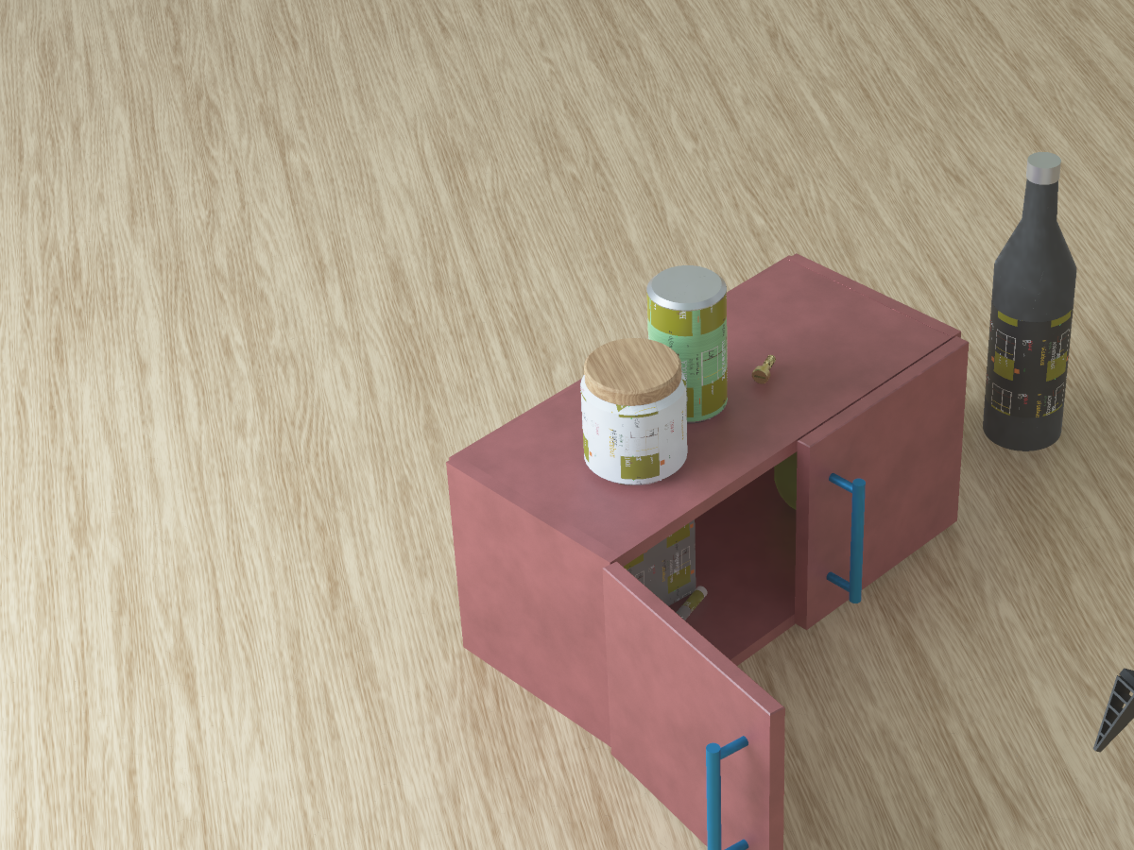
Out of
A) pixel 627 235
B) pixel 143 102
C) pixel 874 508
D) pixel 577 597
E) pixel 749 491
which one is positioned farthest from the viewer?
pixel 143 102

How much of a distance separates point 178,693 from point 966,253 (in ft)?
3.35

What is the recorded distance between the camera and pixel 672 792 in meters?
1.93

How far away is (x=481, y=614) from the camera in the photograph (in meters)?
2.07

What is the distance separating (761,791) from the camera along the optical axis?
1794 millimetres

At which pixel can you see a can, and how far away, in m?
(693, 332), 1.969 m

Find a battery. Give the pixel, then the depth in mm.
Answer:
[692,603], 2121 mm

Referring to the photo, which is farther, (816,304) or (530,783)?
(816,304)

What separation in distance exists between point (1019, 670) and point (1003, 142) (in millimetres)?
919

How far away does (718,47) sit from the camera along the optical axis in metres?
3.02

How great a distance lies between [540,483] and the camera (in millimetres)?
1972

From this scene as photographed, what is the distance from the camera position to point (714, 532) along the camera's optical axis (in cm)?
221.6

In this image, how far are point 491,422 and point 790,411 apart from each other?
443 mm

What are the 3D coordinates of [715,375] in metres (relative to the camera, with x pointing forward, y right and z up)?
(2.005, 0.125, 0.042)

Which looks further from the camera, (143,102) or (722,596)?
(143,102)

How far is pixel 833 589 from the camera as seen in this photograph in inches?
83.42

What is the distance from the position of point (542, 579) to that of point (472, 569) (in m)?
0.10

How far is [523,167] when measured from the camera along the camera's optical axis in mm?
2799

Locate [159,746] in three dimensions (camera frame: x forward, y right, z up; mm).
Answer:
(2035, -346, -273)
